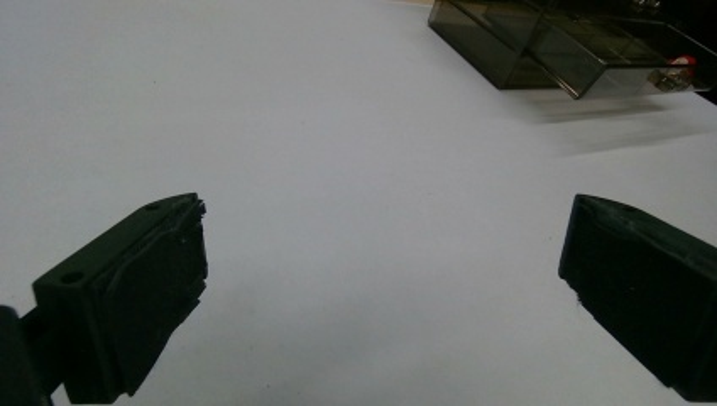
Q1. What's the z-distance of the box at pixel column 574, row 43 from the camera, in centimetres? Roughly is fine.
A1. 28 centimetres

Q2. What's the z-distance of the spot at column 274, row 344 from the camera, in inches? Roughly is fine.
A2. 5 inches

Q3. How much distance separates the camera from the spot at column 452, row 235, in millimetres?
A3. 193 millimetres

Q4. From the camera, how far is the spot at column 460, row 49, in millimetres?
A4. 368 millimetres

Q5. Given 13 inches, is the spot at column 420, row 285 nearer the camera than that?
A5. yes

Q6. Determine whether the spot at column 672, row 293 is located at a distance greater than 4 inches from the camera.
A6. no

